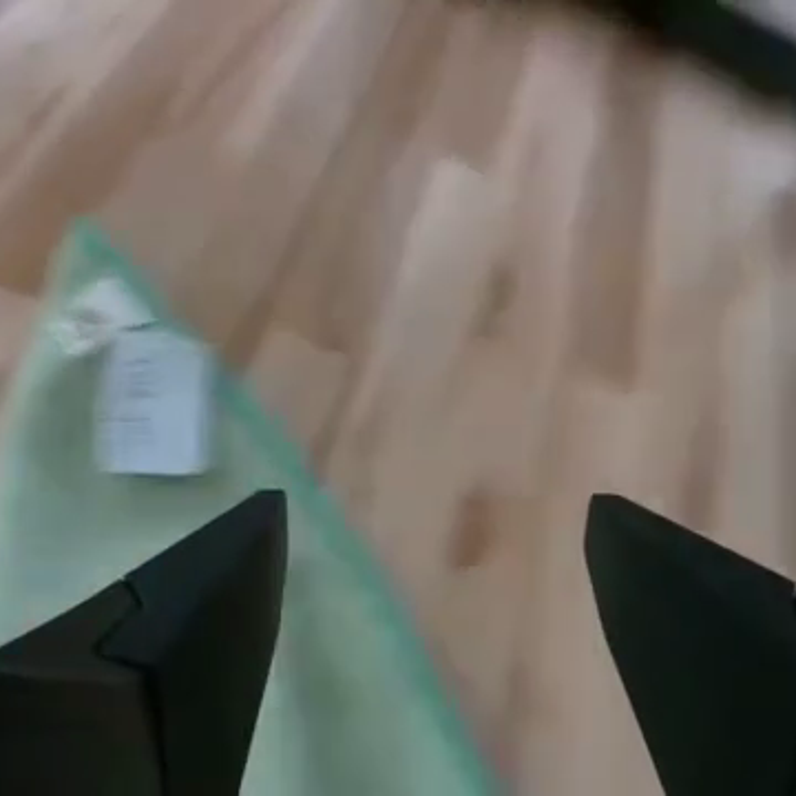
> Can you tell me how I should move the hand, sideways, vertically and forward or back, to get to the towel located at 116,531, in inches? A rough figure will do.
left 4, down 3, forward 5
